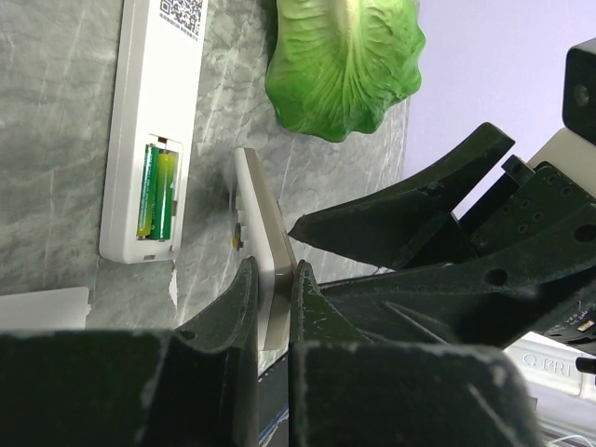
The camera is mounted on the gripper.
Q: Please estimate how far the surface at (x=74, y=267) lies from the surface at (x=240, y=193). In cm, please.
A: 8.5 cm
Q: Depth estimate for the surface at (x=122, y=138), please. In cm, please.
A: 16.5 cm
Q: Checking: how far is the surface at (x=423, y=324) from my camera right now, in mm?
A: 156 mm
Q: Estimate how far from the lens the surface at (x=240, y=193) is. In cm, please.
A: 18.9 cm
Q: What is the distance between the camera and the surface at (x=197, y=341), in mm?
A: 71 mm
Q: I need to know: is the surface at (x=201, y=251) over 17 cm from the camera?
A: yes
